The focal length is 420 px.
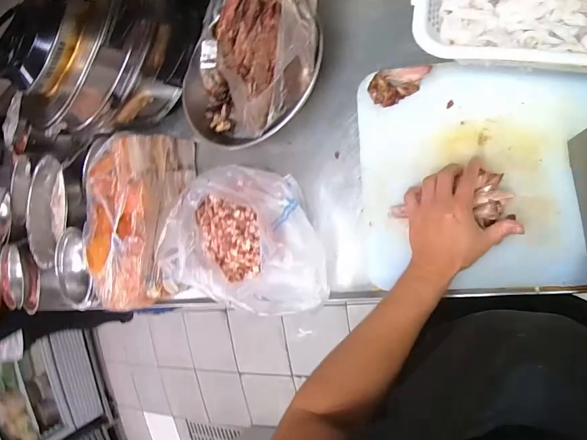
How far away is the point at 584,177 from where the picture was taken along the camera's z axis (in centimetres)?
45.1

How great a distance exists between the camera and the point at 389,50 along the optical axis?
0.679 metres

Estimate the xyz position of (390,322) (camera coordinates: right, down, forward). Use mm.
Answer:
(113, 121, 469)

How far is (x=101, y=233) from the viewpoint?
769mm

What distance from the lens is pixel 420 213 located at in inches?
20.75

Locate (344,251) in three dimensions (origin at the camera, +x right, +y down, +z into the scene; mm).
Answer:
(85, 53, 690)

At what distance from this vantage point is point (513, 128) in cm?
52.5

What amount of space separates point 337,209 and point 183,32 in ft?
1.503

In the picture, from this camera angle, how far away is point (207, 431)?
217.9 cm

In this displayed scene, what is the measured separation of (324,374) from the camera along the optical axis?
17.91 inches

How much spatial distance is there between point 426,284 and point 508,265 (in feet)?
0.476

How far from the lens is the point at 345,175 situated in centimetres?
67.2

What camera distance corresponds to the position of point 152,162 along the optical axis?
28.65 inches

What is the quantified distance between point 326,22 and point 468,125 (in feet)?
1.134

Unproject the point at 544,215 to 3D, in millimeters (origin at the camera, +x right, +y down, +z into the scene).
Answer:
(342, -15, 500)
